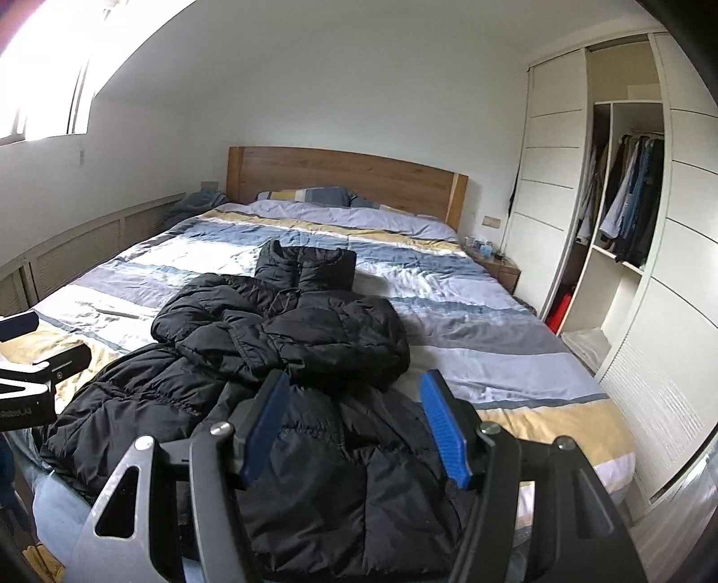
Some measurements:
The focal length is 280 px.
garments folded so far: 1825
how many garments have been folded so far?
1825 garments have been folded so far.

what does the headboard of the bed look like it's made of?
wood, by the look of it

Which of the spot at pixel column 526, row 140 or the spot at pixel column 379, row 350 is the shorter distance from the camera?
I'd say the spot at pixel column 379, row 350.

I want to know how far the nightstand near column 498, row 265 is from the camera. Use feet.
Estimated at 6.1 feet.

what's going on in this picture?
a black puffer coat is laid out on a striped bed in a bedroom with an open wardrobe on the right, with gripper jaws in the foreground.

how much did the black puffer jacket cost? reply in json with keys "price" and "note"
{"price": null, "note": "can't tell the price from a photo"}

